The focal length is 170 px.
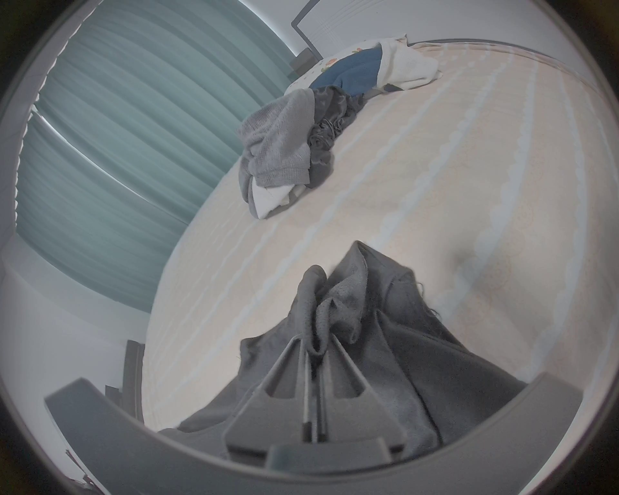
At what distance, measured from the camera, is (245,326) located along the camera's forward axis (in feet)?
0.654

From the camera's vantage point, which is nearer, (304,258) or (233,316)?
(304,258)

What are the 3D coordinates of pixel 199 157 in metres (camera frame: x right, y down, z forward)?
(-0.891, -0.733, 1.111)

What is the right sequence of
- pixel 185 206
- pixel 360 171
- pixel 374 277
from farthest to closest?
pixel 185 206, pixel 360 171, pixel 374 277

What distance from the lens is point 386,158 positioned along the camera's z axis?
0.181 metres

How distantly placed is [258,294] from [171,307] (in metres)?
0.542

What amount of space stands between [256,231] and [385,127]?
275 millimetres

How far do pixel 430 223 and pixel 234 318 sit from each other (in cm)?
26.5

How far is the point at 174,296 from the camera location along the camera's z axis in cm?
51.8

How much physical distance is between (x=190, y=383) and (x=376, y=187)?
45.4 cm

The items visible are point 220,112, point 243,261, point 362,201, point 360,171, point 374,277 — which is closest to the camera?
point 374,277

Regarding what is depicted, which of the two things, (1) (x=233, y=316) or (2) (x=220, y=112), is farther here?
(2) (x=220, y=112)

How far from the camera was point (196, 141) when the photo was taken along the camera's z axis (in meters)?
1.025

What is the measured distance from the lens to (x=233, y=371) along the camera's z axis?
17.6cm

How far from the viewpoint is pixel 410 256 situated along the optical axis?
120 mm

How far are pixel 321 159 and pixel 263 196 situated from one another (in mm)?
107

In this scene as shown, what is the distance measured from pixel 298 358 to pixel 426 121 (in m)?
0.294

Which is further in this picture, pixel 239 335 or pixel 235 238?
pixel 235 238

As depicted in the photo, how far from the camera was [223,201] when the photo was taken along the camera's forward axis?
0.602 metres

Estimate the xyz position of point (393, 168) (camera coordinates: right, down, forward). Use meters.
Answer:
(0.096, -0.091, 0.168)

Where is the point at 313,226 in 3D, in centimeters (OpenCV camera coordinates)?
(0.6, -2.6, 20.5)

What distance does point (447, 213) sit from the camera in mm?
112

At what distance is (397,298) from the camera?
103mm
